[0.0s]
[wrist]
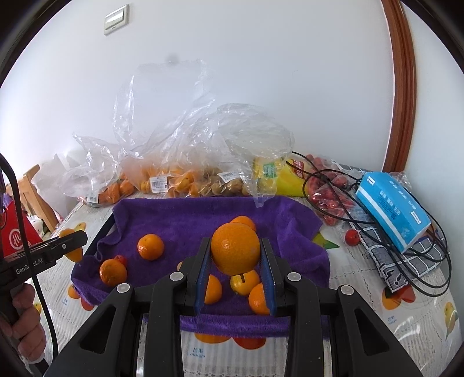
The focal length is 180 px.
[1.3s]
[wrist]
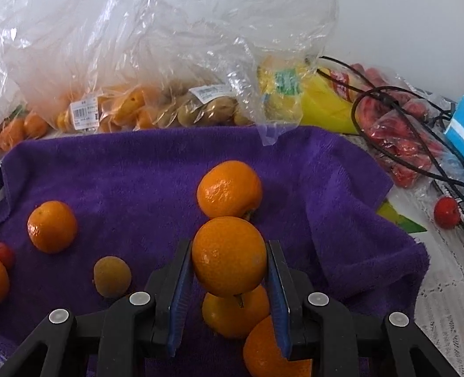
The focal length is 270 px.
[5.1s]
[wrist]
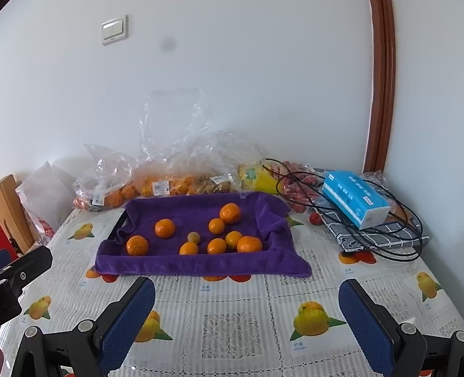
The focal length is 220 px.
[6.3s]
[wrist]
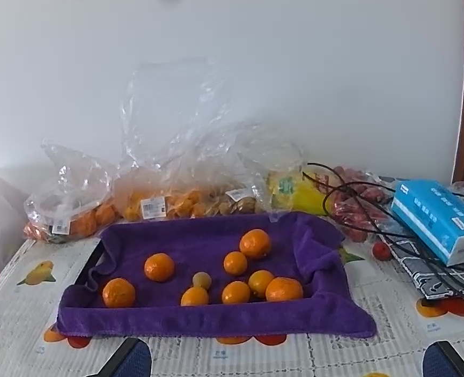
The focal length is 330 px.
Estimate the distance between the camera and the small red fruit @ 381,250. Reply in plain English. 42.9 centimetres.
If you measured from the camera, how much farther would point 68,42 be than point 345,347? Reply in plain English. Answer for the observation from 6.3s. The gap is 29.1 centimetres.
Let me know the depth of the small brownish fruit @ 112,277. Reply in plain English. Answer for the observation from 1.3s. It's roughly 14.3 centimetres from the lens.
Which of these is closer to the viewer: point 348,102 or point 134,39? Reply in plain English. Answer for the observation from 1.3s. point 134,39
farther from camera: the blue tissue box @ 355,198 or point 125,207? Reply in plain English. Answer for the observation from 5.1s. It would be point 125,207.
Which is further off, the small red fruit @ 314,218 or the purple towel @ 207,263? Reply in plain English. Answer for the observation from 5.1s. the small red fruit
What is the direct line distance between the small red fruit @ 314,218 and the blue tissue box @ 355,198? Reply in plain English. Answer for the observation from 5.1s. About 9.9 centimetres, straight-line.
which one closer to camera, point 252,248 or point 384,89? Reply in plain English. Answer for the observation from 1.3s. Looks like point 252,248.
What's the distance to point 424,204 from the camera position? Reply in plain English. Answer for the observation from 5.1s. About 41.4 centimetres.
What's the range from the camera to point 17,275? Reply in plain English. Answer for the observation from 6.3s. Somewhere near 49.3 centimetres.
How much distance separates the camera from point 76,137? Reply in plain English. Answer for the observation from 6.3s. About 67.7 centimetres.
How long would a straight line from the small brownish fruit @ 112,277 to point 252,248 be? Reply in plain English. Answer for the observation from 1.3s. Best guess: 9.3 centimetres.
